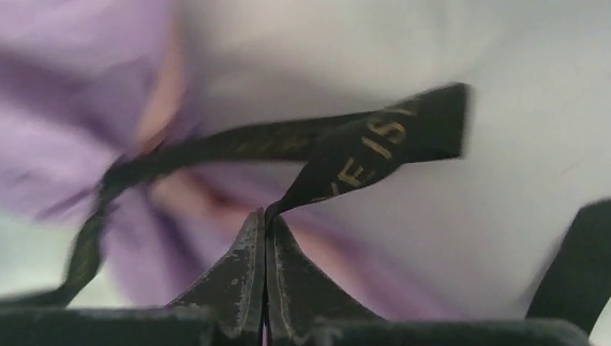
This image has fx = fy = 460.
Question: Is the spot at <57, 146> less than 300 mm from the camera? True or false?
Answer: True

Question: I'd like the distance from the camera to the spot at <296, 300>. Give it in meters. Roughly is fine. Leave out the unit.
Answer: 0.08

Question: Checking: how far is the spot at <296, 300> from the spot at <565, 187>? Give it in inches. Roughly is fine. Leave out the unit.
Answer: 6

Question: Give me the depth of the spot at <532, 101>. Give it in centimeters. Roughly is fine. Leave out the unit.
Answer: 19

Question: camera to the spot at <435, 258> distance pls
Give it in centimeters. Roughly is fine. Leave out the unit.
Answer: 22

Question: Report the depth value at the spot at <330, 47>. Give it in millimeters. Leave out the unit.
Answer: 214

